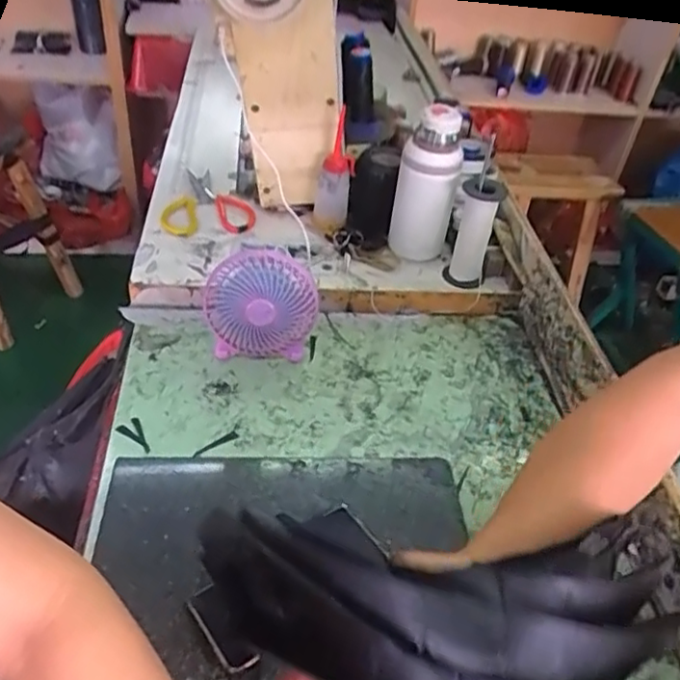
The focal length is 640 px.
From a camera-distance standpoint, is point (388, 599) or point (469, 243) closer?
point (388, 599)

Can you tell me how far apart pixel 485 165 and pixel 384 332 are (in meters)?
0.303

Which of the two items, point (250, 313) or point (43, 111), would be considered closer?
point (250, 313)

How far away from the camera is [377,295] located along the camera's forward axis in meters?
0.877

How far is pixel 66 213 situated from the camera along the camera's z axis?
6.647 feet

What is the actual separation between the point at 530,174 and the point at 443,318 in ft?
3.506

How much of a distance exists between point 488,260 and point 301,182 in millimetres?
293

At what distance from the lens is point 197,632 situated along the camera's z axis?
0.507m

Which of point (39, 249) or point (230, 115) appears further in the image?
point (39, 249)

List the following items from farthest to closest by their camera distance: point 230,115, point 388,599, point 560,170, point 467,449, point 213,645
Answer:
point 560,170, point 230,115, point 467,449, point 213,645, point 388,599

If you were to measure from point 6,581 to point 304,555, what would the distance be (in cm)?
15.7

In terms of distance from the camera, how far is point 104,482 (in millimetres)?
634

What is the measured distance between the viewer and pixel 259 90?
2.899ft

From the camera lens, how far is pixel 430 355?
32.93 inches

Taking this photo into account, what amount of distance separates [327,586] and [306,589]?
0.55 inches

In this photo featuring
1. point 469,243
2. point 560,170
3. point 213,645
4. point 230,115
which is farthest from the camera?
point 560,170

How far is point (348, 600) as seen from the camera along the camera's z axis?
1.190ft

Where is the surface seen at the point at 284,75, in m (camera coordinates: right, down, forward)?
(-0.075, -0.357, 0.867)

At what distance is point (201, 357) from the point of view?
79.4cm

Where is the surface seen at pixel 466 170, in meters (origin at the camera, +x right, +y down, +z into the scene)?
(0.197, -0.264, 0.997)

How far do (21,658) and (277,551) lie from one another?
0.459 feet

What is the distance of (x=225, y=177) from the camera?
108.3 centimetres

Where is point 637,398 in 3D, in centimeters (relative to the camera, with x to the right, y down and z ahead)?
(25.2, 4.9, 54.3)
